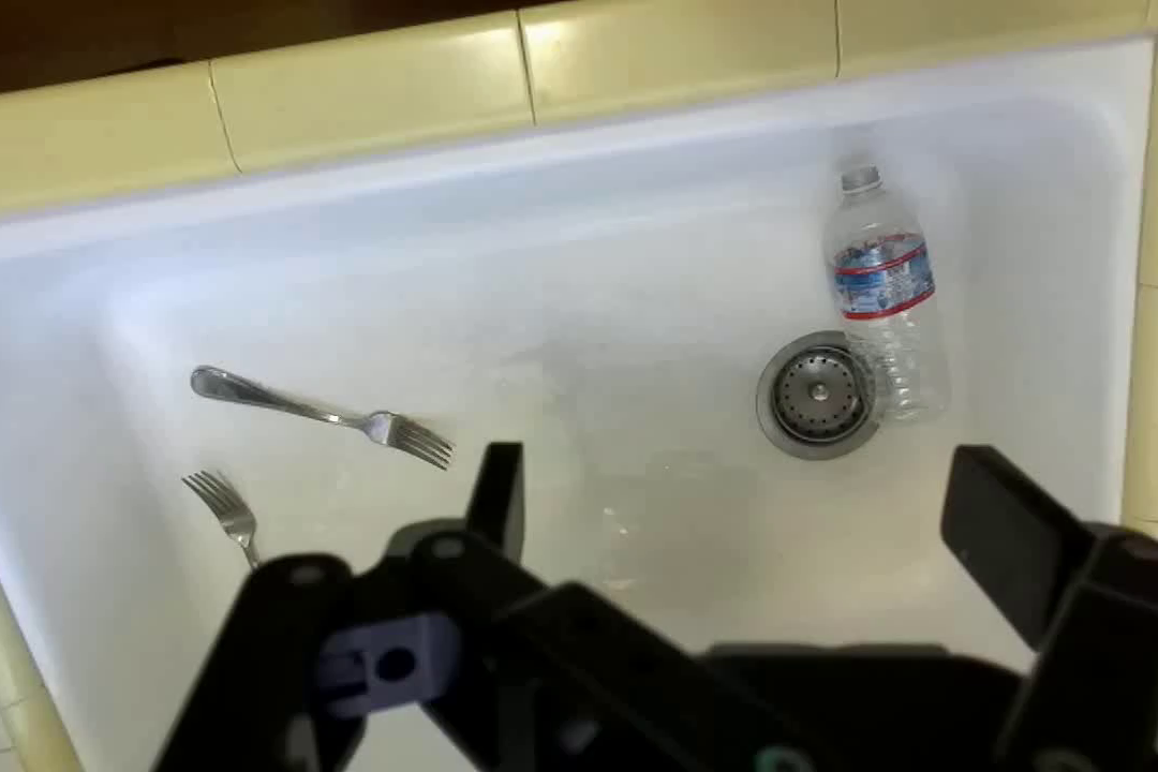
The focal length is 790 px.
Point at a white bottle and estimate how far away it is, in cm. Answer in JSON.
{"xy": [874, 239], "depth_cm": 57.1}
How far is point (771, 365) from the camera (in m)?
0.637
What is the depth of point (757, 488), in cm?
67.1
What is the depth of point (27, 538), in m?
0.511
